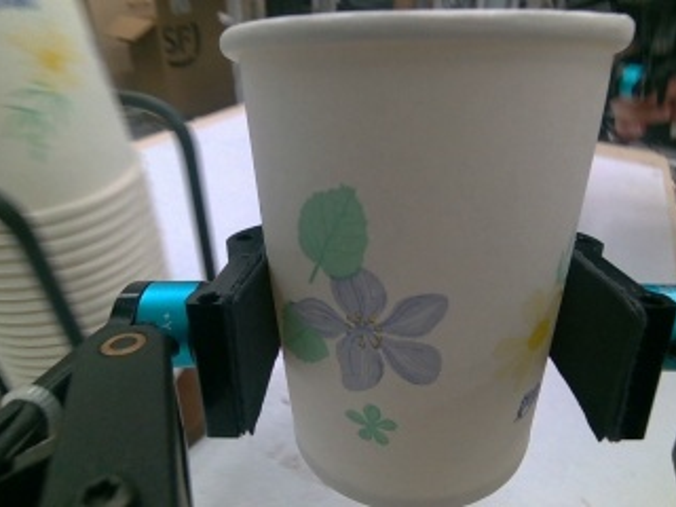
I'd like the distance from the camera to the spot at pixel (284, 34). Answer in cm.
6.1cm, roughly.
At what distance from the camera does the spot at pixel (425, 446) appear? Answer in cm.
It's roughly 8.3cm from the lens.
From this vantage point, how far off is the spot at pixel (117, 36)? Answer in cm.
It's 230.3cm away.
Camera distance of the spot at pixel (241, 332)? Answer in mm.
That's 77mm.
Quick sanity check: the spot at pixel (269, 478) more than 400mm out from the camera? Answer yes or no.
No
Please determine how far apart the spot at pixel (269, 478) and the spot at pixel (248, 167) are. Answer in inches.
About 13.0in.
